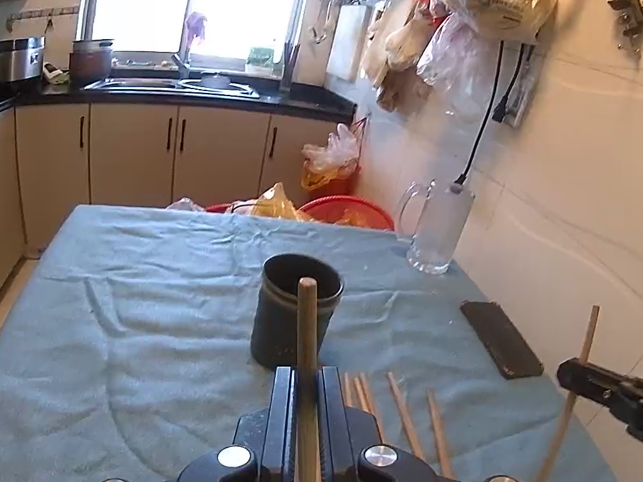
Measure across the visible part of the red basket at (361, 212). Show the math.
Physical size: about 25.1 cm
Opposite edges: (304, 204), (389, 215)
Size in pixels = sqrt((389 - 304)^2 + (215 - 204)^2) = 86 px
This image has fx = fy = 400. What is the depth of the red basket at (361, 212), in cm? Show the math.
Depth = focal length * physical size / size in pixels = 400 * 25.1 / 86 = 116.7 cm
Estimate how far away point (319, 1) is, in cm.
165.7
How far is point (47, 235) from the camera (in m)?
1.509
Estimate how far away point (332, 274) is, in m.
0.399
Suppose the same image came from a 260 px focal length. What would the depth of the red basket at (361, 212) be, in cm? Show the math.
Depth = focal length * physical size / size in pixels = 260 * 25.1 / 86 = 75.9 cm
